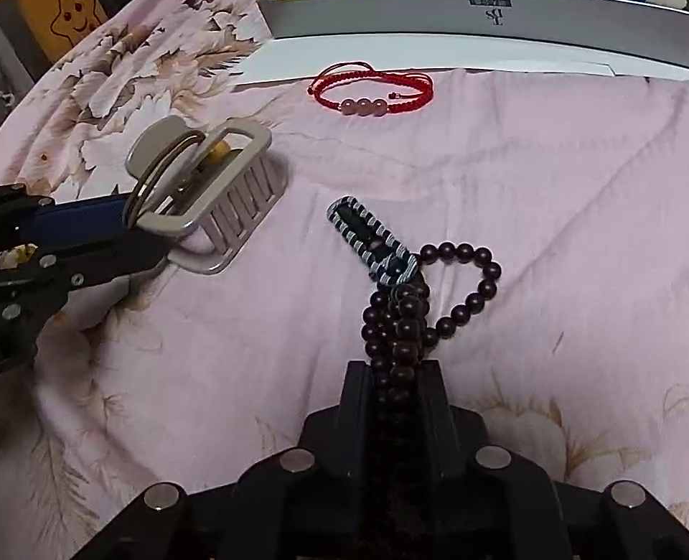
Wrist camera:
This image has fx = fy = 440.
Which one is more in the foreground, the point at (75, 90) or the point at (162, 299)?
The point at (162, 299)
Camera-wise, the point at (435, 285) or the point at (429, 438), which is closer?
The point at (429, 438)
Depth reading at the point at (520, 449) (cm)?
Approximately 9.9 cm
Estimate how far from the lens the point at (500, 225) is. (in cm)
Approximately 13.9 cm
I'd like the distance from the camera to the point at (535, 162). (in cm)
Approximately 14.9 cm
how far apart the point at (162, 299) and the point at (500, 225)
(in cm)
Approximately 13.1 cm
